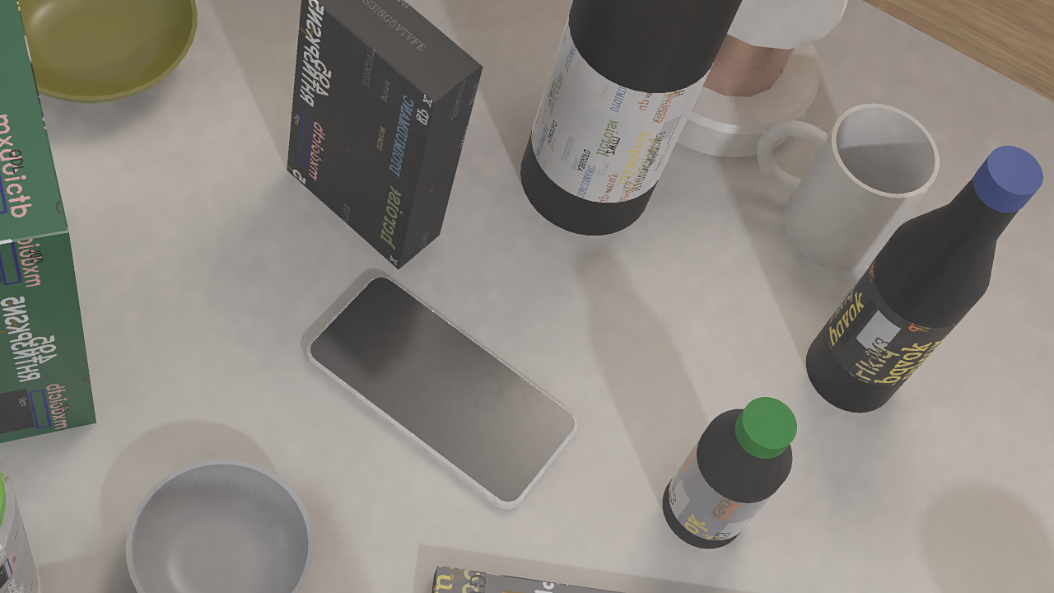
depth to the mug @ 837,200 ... 95.9 cm.
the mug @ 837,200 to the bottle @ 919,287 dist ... 13.1 cm.
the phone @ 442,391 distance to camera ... 90.9 cm.
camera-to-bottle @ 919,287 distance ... 84.2 cm.
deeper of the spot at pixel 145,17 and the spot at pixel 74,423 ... The spot at pixel 145,17.
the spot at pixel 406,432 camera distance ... 89.3 cm.
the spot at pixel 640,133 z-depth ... 89.4 cm.
